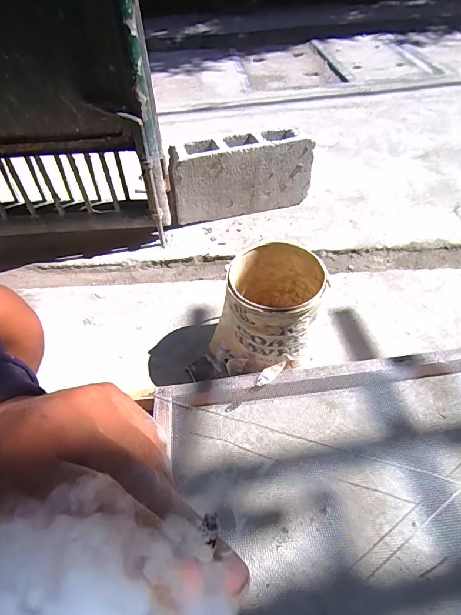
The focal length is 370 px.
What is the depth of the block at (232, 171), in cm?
106.2
